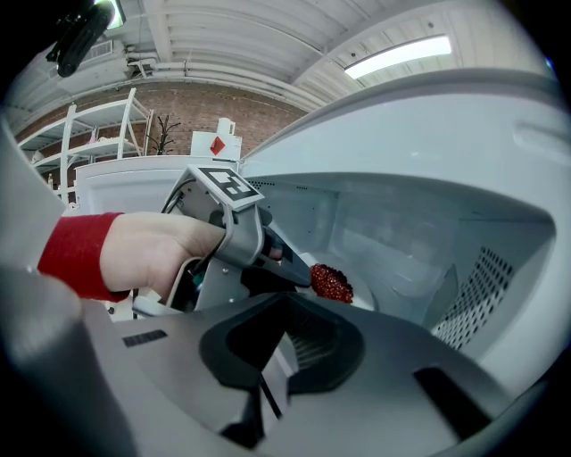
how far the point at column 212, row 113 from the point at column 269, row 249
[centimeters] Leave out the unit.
218
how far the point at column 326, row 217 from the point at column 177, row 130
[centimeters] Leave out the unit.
212
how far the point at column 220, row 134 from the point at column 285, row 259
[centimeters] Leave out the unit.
146
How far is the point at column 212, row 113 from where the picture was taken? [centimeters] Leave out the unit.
138
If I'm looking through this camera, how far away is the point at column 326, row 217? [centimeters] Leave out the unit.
36
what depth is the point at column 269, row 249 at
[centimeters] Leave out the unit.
13
